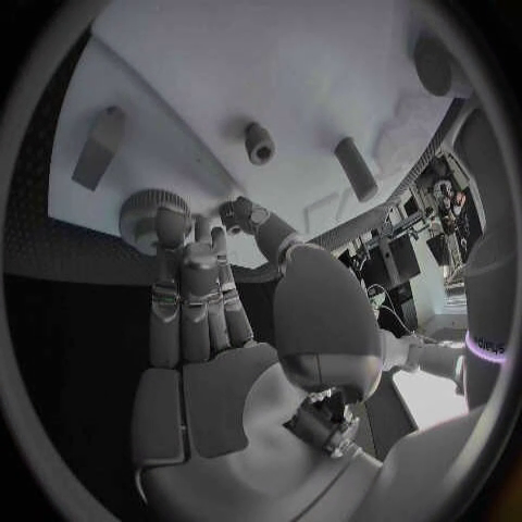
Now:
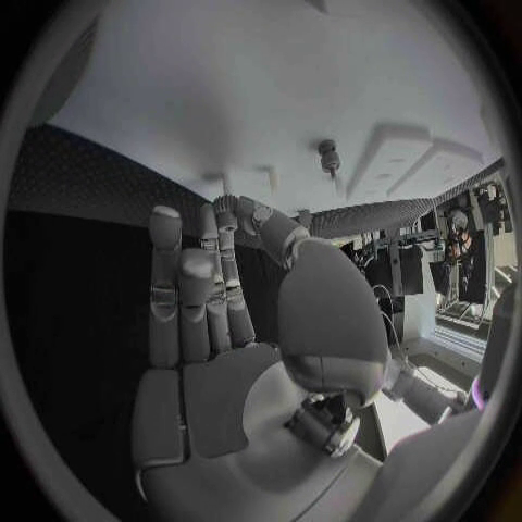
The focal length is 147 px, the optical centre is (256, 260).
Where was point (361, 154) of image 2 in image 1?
[303, 218]
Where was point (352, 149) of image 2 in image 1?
[297, 219]
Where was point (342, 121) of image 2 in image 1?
[285, 216]
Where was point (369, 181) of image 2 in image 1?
[316, 225]
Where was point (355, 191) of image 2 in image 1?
[311, 232]
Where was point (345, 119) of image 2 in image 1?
[286, 215]
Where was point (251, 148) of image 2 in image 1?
[247, 238]
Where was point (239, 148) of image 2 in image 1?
[241, 240]
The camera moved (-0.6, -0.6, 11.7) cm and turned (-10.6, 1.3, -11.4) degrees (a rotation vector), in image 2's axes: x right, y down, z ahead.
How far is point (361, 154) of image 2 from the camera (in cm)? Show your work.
Same point in image 1: (303, 218)
Lens distortion: too large to triangulate
Depth by eye ≈ 9.3 cm
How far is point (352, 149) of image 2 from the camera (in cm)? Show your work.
Same point in image 1: (297, 219)
Lens distortion: too large to triangulate
Depth by eye ≈ 8.9 cm
